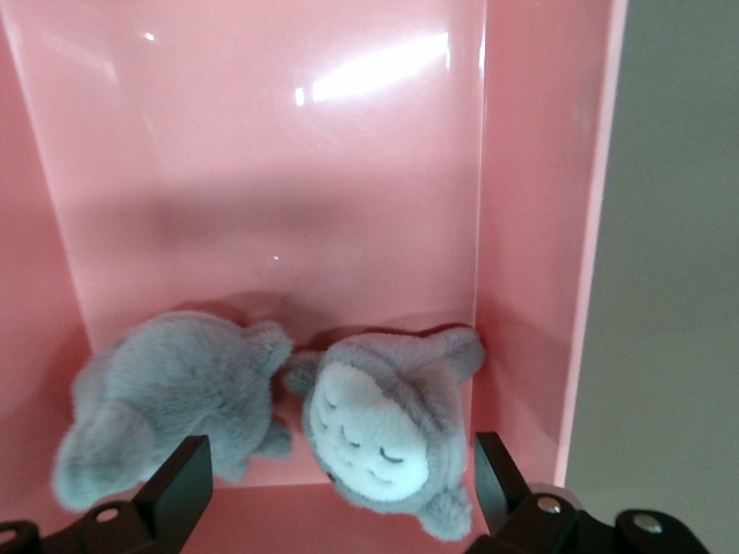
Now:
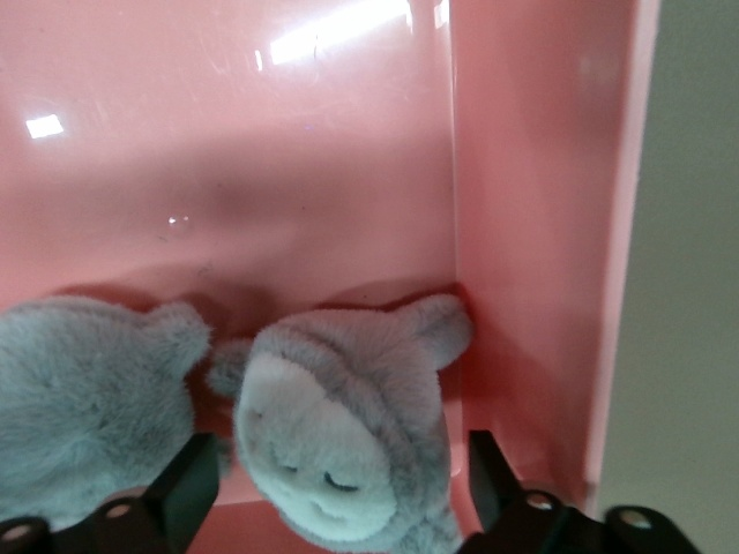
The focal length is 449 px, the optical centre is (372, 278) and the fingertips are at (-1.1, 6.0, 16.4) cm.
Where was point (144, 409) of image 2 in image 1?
[248, 397]
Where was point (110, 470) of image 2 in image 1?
[222, 438]
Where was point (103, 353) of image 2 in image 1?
[225, 354]
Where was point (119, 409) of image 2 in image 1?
[233, 395]
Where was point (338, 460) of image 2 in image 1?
[390, 439]
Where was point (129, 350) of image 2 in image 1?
[241, 353]
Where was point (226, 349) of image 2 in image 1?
[301, 358]
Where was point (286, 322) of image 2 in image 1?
[352, 340]
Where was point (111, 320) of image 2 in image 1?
[227, 331]
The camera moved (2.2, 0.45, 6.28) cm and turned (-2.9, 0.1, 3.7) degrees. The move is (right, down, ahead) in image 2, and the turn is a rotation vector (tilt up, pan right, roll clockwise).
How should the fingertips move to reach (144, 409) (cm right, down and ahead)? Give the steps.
Same point in image 1: (248, 397)
Lens distortion: small
Without the rotation = (248, 397) rotated by (2.9, -0.1, -3.7) degrees = (256, 381)
Shift in x = 256 - 144 = 112 px
Pixels from centre = 256 - 372 = -116 px
Depth = (focal length × move right - pixels from centre × move ahead) / shift = (449 × 2.2 - (-116) × 6.28) / 112 = (987.8 - (-728.48)) / 112 = 1716.28 / 112 = 15.3 cm
Right of the camera = (x - centre x) × depth / focal length = (144 - 372) × 15.3 / 449 = -7.8 cm
Down from the camera = (y - centre y) × depth / focal length = (409 - 278) × 15.3 / 449 = 4.5 cm
Offset = (right, down, depth) - fingertips = (-7.8, 4.5, 15.3) - (-1.1, 6.0, 16.4) = (-6.7, -1.5, -1.1) cm
Would closing now pinch that exact spot? no
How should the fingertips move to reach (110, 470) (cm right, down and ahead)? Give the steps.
Same point in image 1: (222, 438)
Lens distortion: small
Without the rotation = (222, 438) rotated by (2.9, -0.1, -3.7) degrees = (233, 422)
Shift in x = 233 - 110 = 123 px
Pixels from centre = 233 - 372 = -139 px
Depth = (focal length × move right - pixels from centre × move ahead) / shift = (449 × 2.2 - (-139) × 6.28) / 123 = (987.8 - (-872.92)) / 123 = 1860.72 / 123 = 15.1 cm
Right of the camera = (x - centre x) × depth / focal length = (110 - 372) × 15.1 / 449 = -8.8 cm
Down from the camera = (y - centre y) × depth / focal length = (470 - 278) × 15.1 / 449 = 6.5 cm
Offset = (right, down, depth) - fingertips = (-8.8, 6.5, 15.1) - (-1.1, 6.0, 16.4) = (-7.7, 0.5, -1.3) cm
Would closing now pinch that exact spot? no
